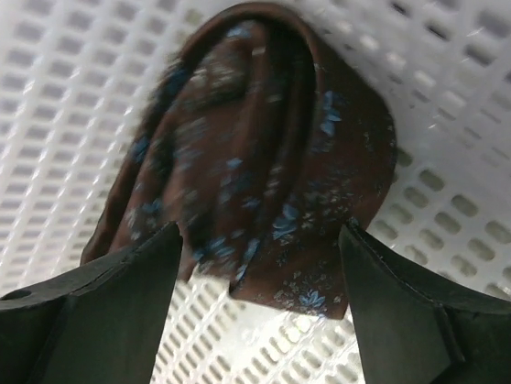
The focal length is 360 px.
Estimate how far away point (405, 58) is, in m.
0.103
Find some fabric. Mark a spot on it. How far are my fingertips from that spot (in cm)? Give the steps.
Where the fingertips would meet: at (260, 229), depth ≈ 14.9 cm
Fabric: at (263, 145), depth ≈ 13.0 cm
Forward = object depth - fingertip depth = 13.0 - 14.9 = -1.9 cm
Right of the fingertips ≈ 0.2 cm
Down from the fingertips ≈ -3.3 cm
Distance = sqrt(forward^2 + right^2 + down^2) = sqrt((-1.9)^2 + 0.2^2 + (-3.3)^2) = 3.8 cm
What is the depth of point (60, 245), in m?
0.200
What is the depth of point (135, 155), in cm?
17.2
